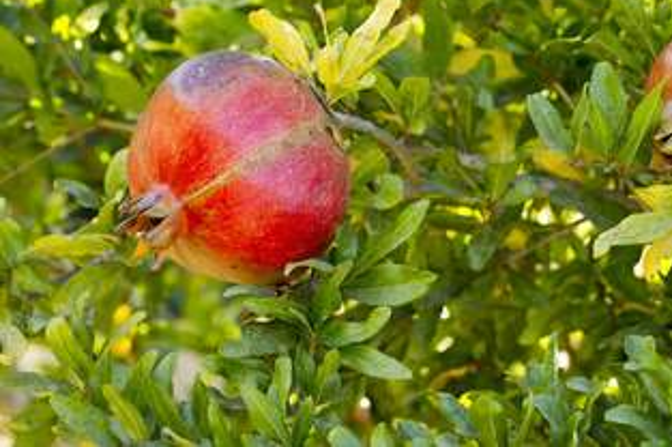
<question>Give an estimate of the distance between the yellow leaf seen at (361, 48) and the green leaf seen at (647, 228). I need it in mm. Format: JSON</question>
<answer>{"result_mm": 130}</answer>
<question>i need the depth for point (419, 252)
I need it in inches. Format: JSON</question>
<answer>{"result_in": 31.7}</answer>
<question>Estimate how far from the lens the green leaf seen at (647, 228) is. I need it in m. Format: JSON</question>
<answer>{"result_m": 0.584}</answer>
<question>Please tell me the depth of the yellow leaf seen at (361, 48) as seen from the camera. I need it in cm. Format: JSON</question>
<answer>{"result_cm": 61.0}</answer>
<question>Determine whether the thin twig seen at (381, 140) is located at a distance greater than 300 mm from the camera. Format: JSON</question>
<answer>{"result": true}</answer>
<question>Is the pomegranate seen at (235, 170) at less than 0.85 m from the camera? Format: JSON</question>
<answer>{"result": true}</answer>
